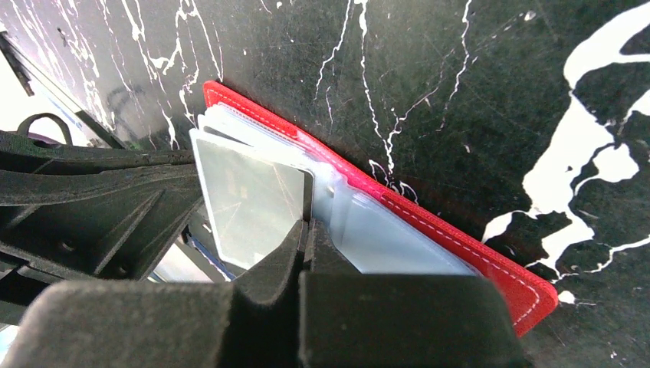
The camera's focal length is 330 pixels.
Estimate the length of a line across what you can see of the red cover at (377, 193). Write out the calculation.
Actual span: about 13.1 cm
Edge pixels: (252, 101), (544, 317)
Apparent span = sqrt((544 - 252)^2 + (317 - 101)^2) = 363 px
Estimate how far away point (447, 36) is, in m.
0.079
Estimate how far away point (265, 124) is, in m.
0.142
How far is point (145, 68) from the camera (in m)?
0.199
